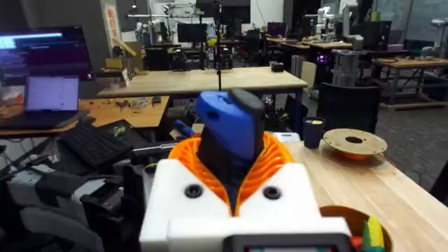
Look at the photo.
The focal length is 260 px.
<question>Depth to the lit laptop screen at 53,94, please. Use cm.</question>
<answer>179.4 cm.</answer>
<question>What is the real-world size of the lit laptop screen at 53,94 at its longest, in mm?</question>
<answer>379 mm.</answer>
